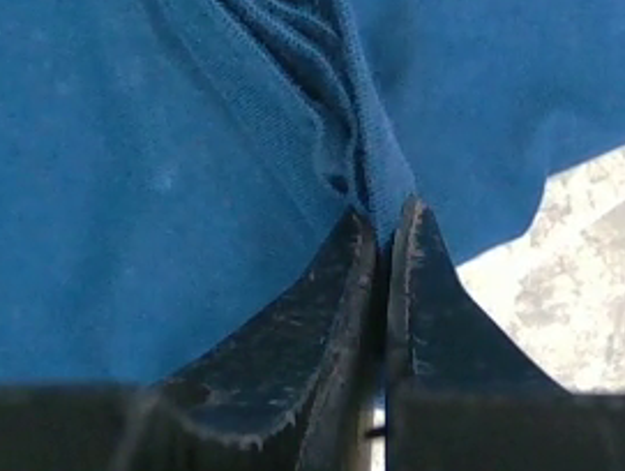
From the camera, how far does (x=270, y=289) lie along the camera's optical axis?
208mm

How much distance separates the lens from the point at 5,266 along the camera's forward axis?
205 millimetres

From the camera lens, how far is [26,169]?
0.20 metres

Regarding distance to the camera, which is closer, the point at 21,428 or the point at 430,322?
the point at 21,428

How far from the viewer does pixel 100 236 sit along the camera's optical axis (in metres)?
0.20

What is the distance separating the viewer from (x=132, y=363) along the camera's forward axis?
0.21 metres

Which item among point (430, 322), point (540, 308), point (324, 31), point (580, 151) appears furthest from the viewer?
point (540, 308)

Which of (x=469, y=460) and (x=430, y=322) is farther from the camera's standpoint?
(x=430, y=322)

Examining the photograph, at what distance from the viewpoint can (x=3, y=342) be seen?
20.9 centimetres

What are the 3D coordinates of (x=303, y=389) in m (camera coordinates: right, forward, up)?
(-0.001, 0.079, -0.013)

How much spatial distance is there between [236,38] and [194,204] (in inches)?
1.77

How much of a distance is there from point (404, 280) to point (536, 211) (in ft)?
0.40

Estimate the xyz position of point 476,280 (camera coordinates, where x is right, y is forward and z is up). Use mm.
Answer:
(44, 243, -12)

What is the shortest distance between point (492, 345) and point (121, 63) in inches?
5.06

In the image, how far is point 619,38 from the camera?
0.688 feet

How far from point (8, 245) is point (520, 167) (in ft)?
0.38

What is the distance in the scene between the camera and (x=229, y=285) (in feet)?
0.68

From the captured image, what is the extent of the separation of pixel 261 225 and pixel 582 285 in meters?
0.10

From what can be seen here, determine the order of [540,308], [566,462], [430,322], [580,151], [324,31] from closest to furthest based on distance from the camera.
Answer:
[566,462], [430,322], [324,31], [580,151], [540,308]

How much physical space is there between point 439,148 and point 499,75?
0.02m

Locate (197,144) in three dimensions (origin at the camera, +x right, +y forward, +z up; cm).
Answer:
(-2.4, 19.9, 2.0)

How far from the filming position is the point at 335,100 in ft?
0.55

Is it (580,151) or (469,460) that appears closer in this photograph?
(469,460)
